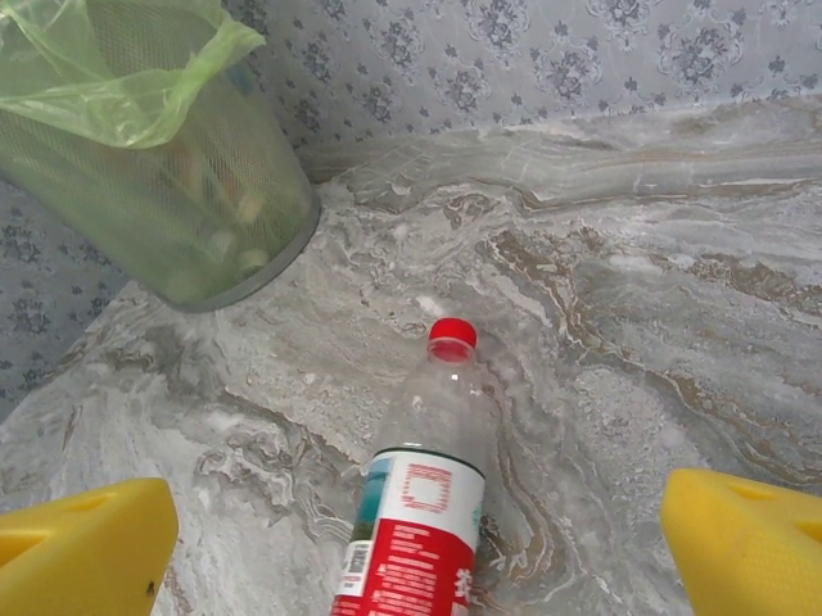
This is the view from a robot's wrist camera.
**Question:** how far do I still have to push forward to be even with the red-labelled bottle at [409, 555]
Tell me briefly.
**Answer:** 9.0 centimetres more.

**Question:** Please state the horizontal and vertical adjustment that aligns the gripper's axis with the red-labelled bottle. Answer in a sentence.
**Answer:** It needs 0.2 centimetres to the left and 12.8 centimetres down.

**Question:** In the direction the gripper is pointing, how far off is the red cap? Tell me briefly.
**Answer:** About 22.3 centimetres along the axis.

**Question:** Is the red cap sitting left or right of the fingertips? Tell me briefly.
**Answer:** Right, I think.

